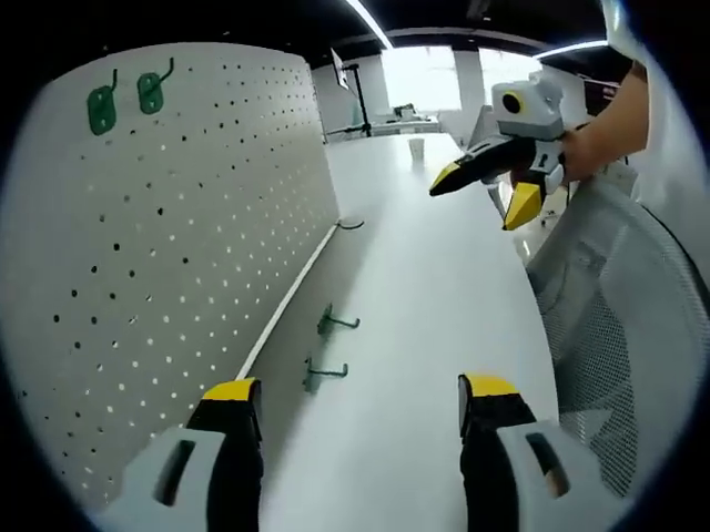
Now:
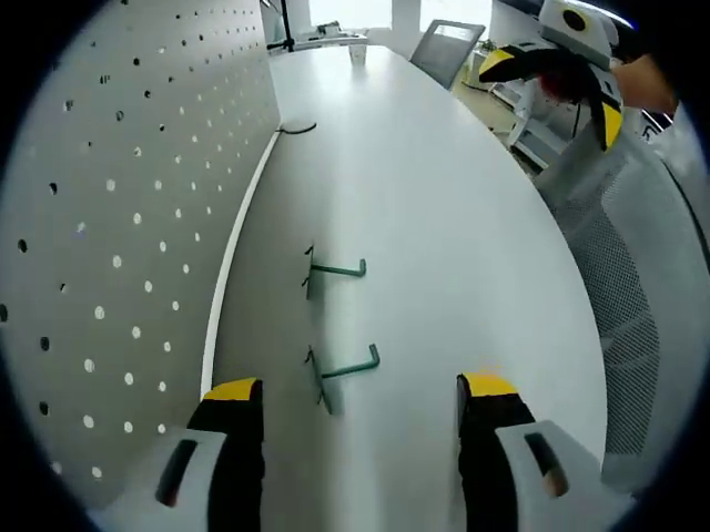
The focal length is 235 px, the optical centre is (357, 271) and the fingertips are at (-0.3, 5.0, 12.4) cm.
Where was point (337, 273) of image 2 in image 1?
[341, 324]
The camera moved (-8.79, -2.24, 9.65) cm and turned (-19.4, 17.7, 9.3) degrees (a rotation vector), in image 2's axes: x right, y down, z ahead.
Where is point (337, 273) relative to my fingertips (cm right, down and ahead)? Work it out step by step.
Match in image 1: (341, 324)
Lens distortion: small
Without the rotation = (341, 324) rotated by (19.4, -17.7, -9.3) degrees = (268, 252)
Disparity in x = 268 - 337 = -69 px
Pixels from centre = 268 - 357 = -89 px
Depth = (focal length * move right - pixels from centre * move ahead) / disparity = (235 * (-8.79) - (-89) * 9.65) / (-69) = (-2065.65 - (-858.85)) / (-69) = -1206.8 / (-69) = 17.5 cm
Right of the camera = (x - centre x) * depth / focal length = (337 - 357) * 17.5 / 235 = -1.5 cm
Down from the camera = (y - centre y) * depth / focal length = (273 - 271) * 17.5 / 235 = 0.1 cm
Offset = (right, down, depth) - fingertips = (-1.5, 0.1, 17.5) - (-0.3, 5.0, 12.4) = (-1.2, -4.9, 5.1) cm
Between the fingers? no
